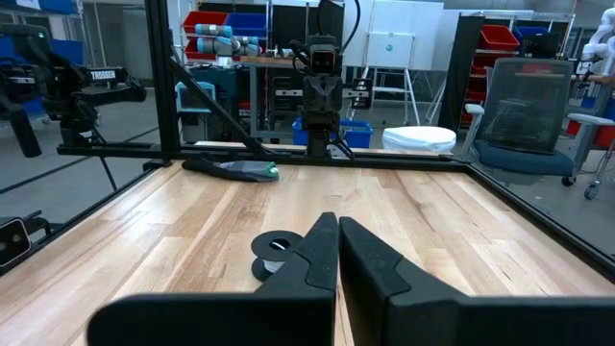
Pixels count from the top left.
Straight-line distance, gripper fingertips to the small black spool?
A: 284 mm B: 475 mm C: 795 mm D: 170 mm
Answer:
A: 284 mm
